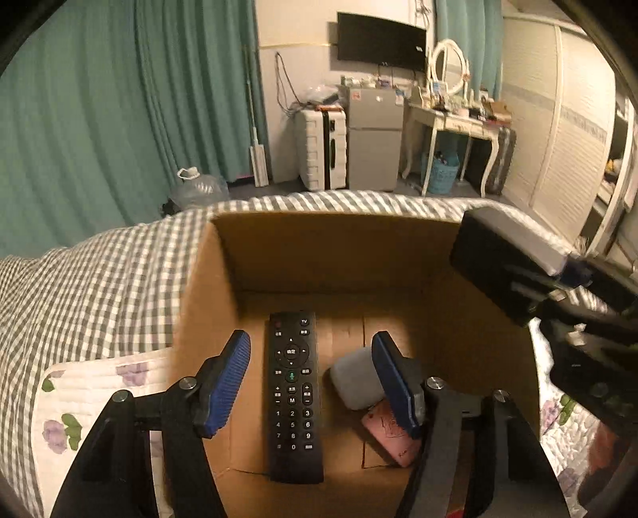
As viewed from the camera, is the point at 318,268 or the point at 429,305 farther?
the point at 429,305

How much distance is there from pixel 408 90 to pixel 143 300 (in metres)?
2.167

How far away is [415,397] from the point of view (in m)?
0.069

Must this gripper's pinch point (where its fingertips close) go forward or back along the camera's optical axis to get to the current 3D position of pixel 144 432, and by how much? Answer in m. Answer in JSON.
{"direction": "back", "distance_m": 0.074}

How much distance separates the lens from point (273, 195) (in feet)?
6.050

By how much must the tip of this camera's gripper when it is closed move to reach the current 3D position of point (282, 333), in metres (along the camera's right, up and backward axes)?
(-0.023, -0.017, -0.076)

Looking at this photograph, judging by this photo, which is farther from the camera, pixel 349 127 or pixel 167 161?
pixel 167 161

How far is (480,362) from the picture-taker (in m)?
0.150

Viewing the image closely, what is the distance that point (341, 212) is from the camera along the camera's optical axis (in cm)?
15.5

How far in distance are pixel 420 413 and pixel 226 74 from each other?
2062mm

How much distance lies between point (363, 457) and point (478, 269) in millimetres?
171

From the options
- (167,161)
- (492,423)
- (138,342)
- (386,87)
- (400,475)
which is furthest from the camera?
(167,161)

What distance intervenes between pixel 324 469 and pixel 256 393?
8.9 cm

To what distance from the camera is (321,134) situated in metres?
1.346

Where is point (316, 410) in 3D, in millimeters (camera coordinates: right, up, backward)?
(5, -107, -171)

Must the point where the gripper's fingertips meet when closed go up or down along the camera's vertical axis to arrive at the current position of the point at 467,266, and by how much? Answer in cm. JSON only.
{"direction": "up", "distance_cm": 3.8}

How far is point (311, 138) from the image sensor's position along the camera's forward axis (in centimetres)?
135.7

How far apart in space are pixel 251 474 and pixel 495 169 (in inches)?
98.07

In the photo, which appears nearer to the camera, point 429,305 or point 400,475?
point 400,475

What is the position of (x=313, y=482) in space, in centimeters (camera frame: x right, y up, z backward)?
(0.3, -15.9, -13.6)

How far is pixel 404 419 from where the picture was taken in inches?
2.66

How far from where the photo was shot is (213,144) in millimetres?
1668

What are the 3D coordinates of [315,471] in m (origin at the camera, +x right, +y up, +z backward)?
(0.004, -0.151, -0.142)

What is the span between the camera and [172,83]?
1.201m

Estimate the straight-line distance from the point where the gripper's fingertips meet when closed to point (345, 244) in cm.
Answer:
7.9

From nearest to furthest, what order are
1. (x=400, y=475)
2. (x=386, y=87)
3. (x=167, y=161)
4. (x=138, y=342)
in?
(x=400, y=475) → (x=138, y=342) → (x=386, y=87) → (x=167, y=161)

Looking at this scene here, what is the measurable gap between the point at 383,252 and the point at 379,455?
6.77 inches
